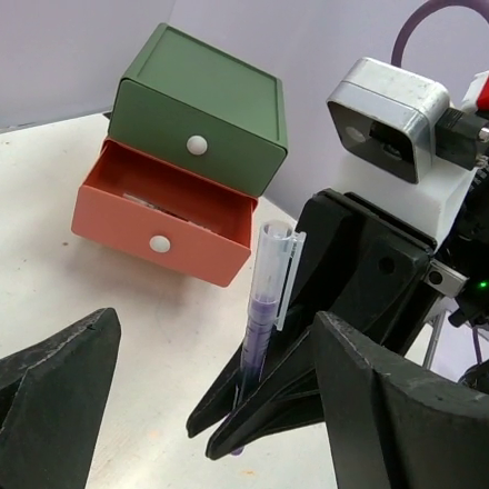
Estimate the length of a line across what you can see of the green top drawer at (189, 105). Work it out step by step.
Actual span ≈ 17.9 cm
Endpoints: (124, 75), (285, 150)
Span in the image = √((285 − 124)² + (150 − 75)²) = 178 px
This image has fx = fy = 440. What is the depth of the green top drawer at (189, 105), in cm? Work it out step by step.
Distance = focal length × actual span ÷ span in the image = 440 × 17.9 ÷ 178 = 44.2 cm
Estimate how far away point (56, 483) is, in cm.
10.0
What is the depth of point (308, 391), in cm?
19.9
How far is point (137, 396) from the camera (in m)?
0.450
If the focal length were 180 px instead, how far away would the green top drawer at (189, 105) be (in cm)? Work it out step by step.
Distance = focal length × actual span ÷ span in the image = 180 × 17.9 ÷ 178 = 18.1 cm
